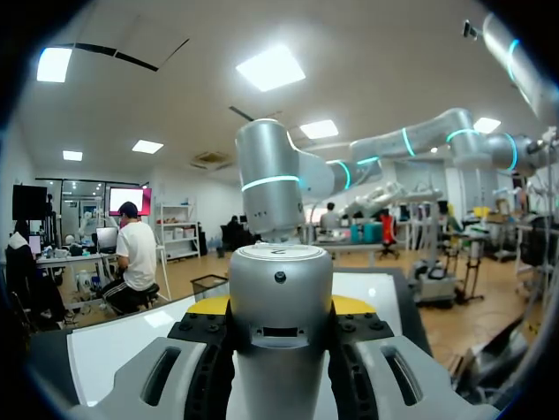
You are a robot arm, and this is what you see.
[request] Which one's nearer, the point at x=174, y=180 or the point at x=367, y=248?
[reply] The point at x=367, y=248.
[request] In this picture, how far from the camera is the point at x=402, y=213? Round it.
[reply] About 14 feet.
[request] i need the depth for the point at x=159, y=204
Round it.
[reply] About 14 feet.
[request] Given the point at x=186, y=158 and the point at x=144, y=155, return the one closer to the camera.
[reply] The point at x=144, y=155.
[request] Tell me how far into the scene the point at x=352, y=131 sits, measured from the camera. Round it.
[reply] About 11 feet.
